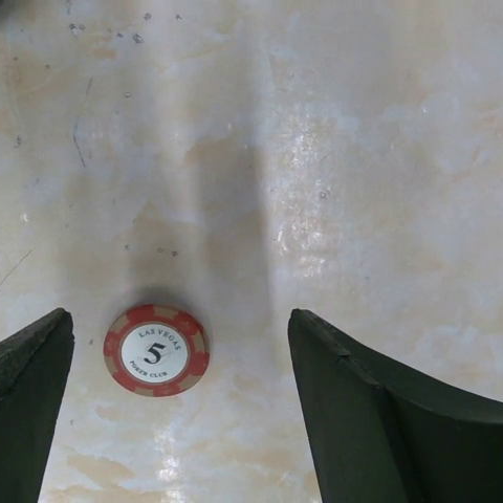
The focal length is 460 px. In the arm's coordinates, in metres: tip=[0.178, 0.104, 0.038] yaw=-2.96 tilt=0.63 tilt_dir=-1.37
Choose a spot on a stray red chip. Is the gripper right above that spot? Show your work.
Stray red chip: at (156, 353)
Spot straight below the gripper: (185, 288)
Offset right in the image ≈ -0.011 m
Offset up in the image ≈ -0.026 m
Image right, in the arm's axes = (cos(yaw), sin(yaw)) = (cos(-2.96), sin(-2.96)) = (-0.984, -0.181)
Image up, in the arm's axes = (-sin(yaw), cos(yaw)) = (0.181, -0.984)
Move = offset right × image right + offset up × image up = -0.011 × (-0.984, -0.181) + (-0.026) × (0.181, -0.984) = (0.006, 0.028) m
Goal = tip + move = (0.178, 0.104) + (0.006, 0.028) = (0.184, 0.132) m
Distance to move = √(0.006² + 0.028²) = 0.029 m
Lined up (within 0.02 m)? 0.029 ≥ 0.02, so no
